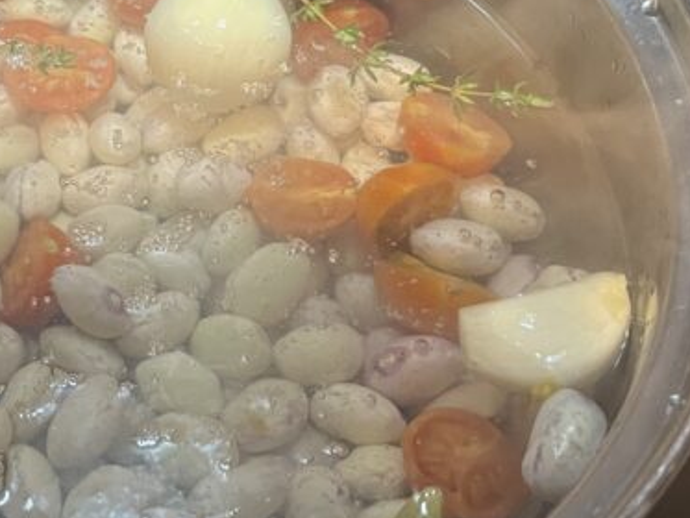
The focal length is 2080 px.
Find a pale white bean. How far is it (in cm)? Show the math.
Pixel: (563, 443)
Opposite edges: (541, 498), (581, 394)
Apparent size = sqrt((581 - 541)^2 + (498 - 394)^2) = 111 px
Real size: about 1.6 cm
Depth = focal length * real size / apparent size = 2080 * 1.6 / 111 = 30.0 cm
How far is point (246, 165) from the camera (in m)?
0.328
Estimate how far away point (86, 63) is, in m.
0.341
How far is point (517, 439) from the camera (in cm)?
29.8
